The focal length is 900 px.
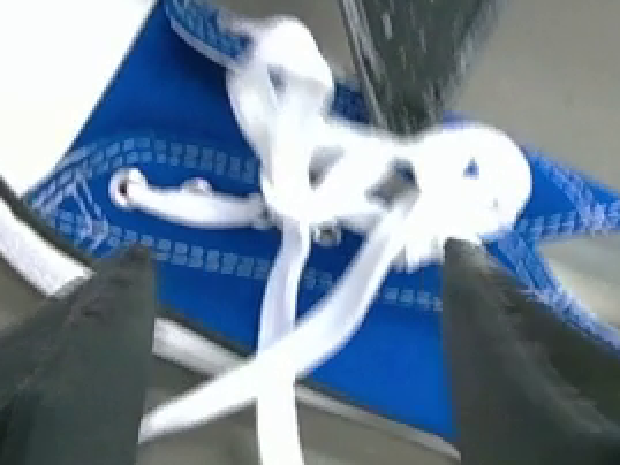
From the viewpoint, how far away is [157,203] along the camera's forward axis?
0.726 ft

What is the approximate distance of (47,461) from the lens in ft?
0.30

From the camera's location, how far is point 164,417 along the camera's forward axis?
24.3cm

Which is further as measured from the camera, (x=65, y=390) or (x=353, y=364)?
(x=353, y=364)

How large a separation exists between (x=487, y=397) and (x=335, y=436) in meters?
0.14

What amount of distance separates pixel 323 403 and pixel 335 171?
7.3 cm

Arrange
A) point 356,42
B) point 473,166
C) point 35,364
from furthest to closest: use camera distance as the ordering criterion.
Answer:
point 473,166 > point 356,42 > point 35,364

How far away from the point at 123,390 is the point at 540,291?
12.7 cm

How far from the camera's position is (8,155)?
0.718 feet

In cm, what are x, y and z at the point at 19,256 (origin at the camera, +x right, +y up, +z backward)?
(-7.3, -0.6, -22.5)

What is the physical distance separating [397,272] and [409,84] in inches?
2.05

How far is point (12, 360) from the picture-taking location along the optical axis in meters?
0.09

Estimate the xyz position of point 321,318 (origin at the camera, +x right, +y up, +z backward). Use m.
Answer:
(0.003, -0.020, -0.212)

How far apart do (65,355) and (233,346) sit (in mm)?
133

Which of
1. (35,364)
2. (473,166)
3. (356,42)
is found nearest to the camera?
(35,364)

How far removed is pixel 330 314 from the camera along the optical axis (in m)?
0.21

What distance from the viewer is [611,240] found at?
228 mm

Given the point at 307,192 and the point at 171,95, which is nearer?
the point at 307,192

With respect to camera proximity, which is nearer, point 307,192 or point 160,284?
point 307,192

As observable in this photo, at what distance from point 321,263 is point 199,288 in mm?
31

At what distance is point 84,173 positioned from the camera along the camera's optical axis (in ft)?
0.72

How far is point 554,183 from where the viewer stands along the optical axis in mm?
218

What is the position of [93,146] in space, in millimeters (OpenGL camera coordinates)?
(-54, 22, -220)
